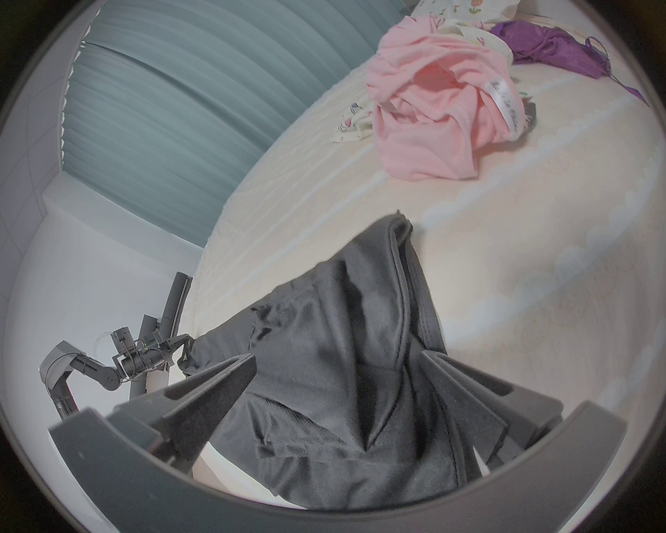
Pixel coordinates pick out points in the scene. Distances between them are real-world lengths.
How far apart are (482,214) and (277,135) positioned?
1.580 metres

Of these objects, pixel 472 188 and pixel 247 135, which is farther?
pixel 247 135

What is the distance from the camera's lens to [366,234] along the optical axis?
0.401 ft

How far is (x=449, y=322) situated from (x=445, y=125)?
13.5 cm

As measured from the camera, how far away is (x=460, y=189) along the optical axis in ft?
0.361

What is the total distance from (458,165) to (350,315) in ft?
0.427

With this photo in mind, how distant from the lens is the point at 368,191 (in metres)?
0.177

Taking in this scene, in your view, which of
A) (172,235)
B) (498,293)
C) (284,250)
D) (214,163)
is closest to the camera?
(498,293)

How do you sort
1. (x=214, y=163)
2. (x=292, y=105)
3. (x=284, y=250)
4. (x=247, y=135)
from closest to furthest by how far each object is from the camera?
1. (x=284, y=250)
2. (x=292, y=105)
3. (x=247, y=135)
4. (x=214, y=163)

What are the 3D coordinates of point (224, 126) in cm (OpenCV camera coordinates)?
(-84.5, -110.1, 104.6)

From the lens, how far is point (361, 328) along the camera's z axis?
0.109 metres

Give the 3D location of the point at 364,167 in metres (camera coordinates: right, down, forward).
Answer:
(0.038, -0.121, 0.200)

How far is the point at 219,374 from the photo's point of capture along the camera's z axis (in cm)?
6.3

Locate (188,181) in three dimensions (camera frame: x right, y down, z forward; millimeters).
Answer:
(-1434, -855, 1389)

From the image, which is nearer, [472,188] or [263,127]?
[472,188]

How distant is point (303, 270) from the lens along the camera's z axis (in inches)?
7.83

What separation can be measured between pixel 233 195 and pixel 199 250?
5.186 feet

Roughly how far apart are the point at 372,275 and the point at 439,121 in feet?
0.452

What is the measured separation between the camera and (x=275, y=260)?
0.838 feet

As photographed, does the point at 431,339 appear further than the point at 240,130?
No

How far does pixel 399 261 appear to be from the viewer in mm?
103

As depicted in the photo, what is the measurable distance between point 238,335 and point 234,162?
5.552 feet

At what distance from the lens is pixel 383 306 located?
4.12 inches
